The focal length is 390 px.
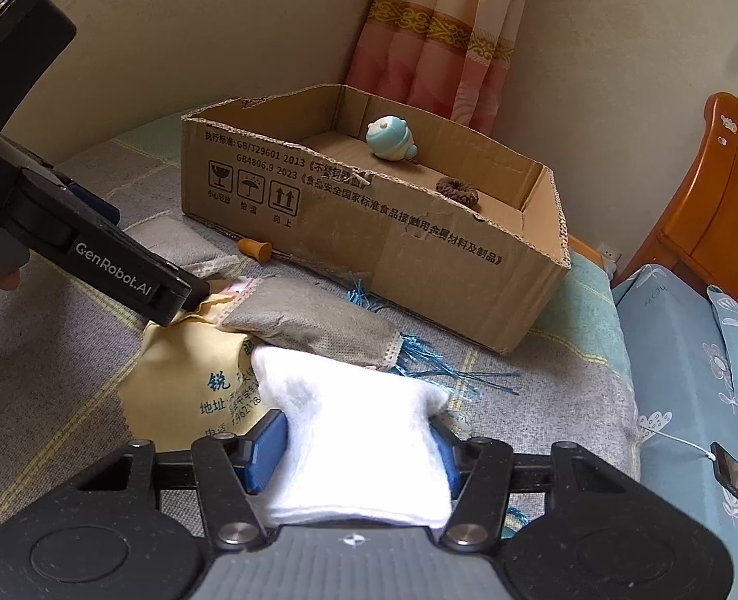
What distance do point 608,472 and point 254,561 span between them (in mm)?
76

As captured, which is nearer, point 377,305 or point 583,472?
point 583,472

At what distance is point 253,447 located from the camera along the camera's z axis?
0.307 ft

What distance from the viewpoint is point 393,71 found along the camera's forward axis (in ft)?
2.418

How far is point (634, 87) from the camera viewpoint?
0.823 meters

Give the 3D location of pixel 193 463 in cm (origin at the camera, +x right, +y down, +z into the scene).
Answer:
(-4.0, 3.7, 7.6)

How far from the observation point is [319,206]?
21.9 cm

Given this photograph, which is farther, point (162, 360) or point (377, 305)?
point (377, 305)

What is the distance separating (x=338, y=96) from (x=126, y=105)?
247 millimetres

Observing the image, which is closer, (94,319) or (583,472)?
(583,472)

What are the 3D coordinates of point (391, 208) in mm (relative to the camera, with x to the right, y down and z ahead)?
(12, -49, 204)

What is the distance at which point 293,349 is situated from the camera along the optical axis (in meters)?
0.184

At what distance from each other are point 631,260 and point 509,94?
2.066 ft

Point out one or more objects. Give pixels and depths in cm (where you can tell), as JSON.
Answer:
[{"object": "phone", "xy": [730, 474]}, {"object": "yellow cloth", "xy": [184, 369], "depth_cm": 14.5}, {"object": "white cloth", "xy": [357, 432], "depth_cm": 12.5}]

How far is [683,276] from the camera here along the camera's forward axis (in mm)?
869

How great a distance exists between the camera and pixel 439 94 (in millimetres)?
754

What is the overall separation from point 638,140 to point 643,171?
98 millimetres

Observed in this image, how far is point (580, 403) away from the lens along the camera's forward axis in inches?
8.82
